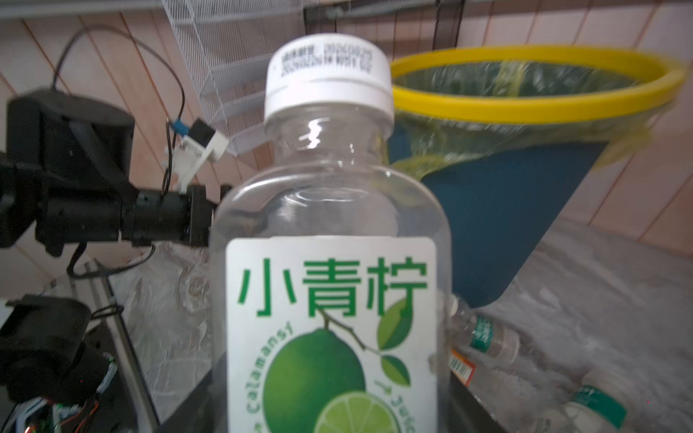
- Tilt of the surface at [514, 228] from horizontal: 86°
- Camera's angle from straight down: 51°
